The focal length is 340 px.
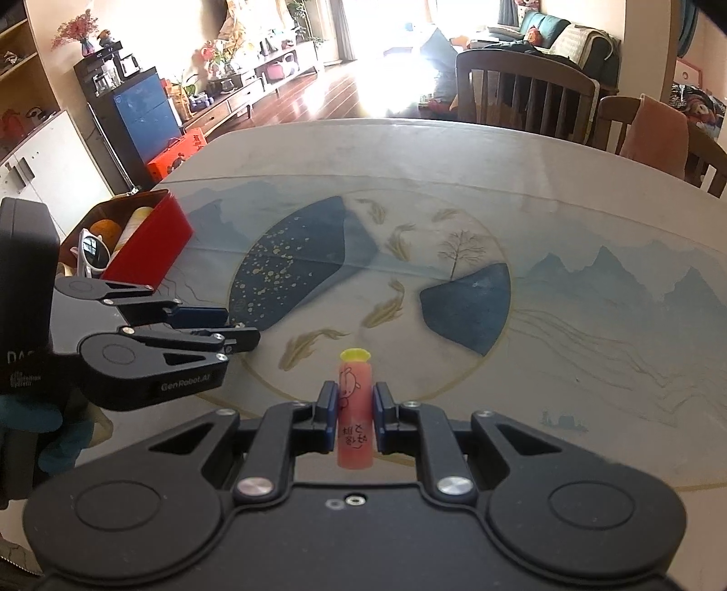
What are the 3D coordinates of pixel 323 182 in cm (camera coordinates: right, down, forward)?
(-4.0, -15.1, 38.1)

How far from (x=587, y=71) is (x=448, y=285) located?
1.90 metres

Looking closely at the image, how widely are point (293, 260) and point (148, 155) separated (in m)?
2.20

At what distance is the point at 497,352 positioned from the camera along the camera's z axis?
8.73 inches

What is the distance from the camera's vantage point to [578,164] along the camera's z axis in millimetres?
352

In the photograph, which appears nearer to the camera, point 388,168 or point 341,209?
point 341,209

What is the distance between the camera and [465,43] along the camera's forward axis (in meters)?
2.59

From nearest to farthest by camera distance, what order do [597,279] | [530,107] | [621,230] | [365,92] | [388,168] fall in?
[597,279] → [621,230] → [388,168] → [530,107] → [365,92]

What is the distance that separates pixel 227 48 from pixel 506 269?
3.47 metres

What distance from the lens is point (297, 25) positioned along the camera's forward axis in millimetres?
3012

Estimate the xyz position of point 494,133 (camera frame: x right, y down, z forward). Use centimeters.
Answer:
(20.0, -25.8, 41.5)

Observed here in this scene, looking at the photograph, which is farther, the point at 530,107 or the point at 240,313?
the point at 530,107

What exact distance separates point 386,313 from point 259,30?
3912 mm

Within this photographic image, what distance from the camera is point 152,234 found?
301 mm

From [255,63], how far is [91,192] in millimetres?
2224

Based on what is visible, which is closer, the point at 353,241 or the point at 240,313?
the point at 240,313

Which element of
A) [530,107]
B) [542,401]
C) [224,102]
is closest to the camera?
[542,401]

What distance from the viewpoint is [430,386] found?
21.5 cm

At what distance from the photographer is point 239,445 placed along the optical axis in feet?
0.27

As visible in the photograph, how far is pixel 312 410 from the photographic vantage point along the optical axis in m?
0.11

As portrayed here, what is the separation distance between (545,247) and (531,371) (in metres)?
0.13

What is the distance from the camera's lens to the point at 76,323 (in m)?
0.14

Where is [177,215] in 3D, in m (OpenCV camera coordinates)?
(-0.201, -0.107, 0.333)
